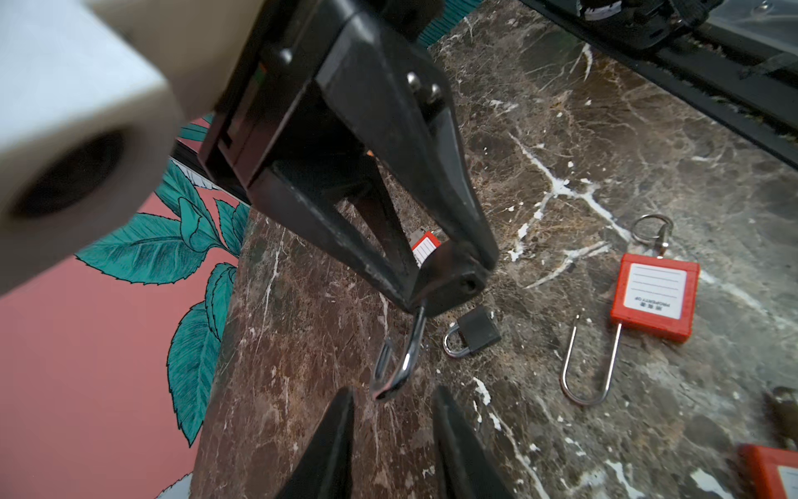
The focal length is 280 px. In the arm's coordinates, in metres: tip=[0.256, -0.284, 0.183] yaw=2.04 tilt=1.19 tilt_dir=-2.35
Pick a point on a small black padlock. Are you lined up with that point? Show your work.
Small black padlock: at (475, 332)
Where the gripper would land, going straight down: (530, 426)
Offset right in the image ≈ -0.024 m
Offset up in the image ≈ 0.067 m
Image right, in the arm's axes = (cos(yaw), sin(yaw)) = (cos(2.04), sin(2.04)) = (-0.452, 0.892)
Image up, in the arm's axes = (-sin(yaw), cos(yaw)) = (-0.892, -0.452)
Move = offset right × image right + offset up × image up = -0.024 × (-0.452, 0.892) + 0.067 × (-0.892, -0.452) = (-0.049, -0.052) m
Target = tip + move = (0.256, -0.284) + (-0.049, -0.052) = (0.207, -0.336) m
Length of the move = √((-0.049)² + (-0.052)²) = 0.071 m
Lined up (within 0.02 m)? 0.071 ≥ 0.02, so no
